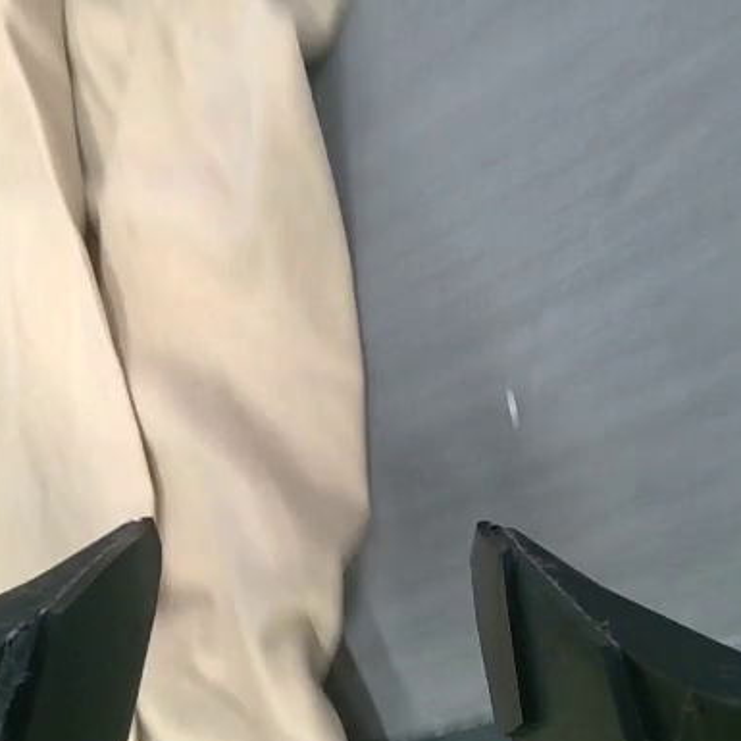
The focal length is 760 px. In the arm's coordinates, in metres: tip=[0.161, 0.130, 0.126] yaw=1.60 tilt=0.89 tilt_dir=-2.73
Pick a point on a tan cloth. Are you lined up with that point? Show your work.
Tan cloth: at (131, 258)
Where the gripper would land if lowered straight down: (466, 495)
Error right in the image ≈ -0.128 m
Error up in the image ≈ 0.085 m
Image right, in the arm's axes = (cos(yaw), sin(yaw)) = (cos(1.60), sin(1.60)) = (-0.029, 1.000)
Image up, in the arm's axes = (-sin(yaw), cos(yaw)) = (-1.000, -0.029)
Move = error right * image right + error up * image up = -0.128 * (-0.029, 1.000) + 0.085 * (-1.000, -0.029) = (-0.081, -0.130) m
New position = tip + move = (0.161, 0.130) + (-0.081, -0.130) = (0.080, 0.000) m
Length of the move = sqrt((-0.081)^2 + (-0.130)^2) = 0.153 m
Lined up (within 0.02 m)? 0.153 >= 0.02, so no
